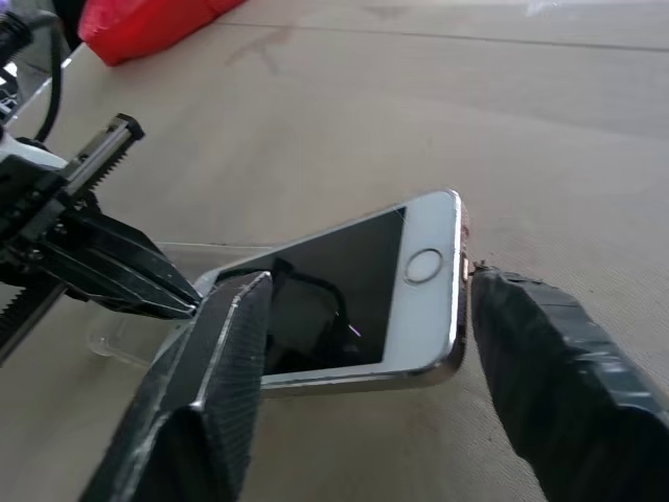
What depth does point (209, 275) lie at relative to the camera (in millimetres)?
170

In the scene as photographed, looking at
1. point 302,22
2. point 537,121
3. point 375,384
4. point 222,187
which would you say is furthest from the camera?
point 302,22

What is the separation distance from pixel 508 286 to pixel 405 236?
0.03 m

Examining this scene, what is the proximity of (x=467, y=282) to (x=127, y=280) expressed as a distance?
118 millimetres

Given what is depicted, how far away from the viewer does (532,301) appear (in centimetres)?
7.7

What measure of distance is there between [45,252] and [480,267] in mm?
153

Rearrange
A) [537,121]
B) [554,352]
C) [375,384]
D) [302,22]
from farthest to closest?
[302,22] → [537,121] → [375,384] → [554,352]

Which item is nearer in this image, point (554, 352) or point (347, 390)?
point (554, 352)

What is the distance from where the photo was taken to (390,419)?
0.11 metres

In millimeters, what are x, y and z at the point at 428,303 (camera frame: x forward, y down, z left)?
(97, 13, -23)

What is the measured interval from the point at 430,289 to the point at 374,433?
0.04m

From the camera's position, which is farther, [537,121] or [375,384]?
[537,121]

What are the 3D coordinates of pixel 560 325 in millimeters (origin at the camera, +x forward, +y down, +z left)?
(69, 13, -39)

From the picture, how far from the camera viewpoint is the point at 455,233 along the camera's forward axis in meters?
0.11

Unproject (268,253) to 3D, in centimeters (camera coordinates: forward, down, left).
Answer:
(16.8, 0.1, 2.5)

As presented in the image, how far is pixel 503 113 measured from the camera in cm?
15.4

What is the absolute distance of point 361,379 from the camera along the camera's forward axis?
0.10 meters

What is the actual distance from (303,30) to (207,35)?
5.69 inches

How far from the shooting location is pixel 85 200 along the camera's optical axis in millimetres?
165

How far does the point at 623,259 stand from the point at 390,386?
7.1cm

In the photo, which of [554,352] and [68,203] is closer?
[554,352]

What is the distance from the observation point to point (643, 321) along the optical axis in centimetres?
9.7

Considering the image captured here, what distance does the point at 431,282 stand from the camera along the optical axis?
0.333 feet
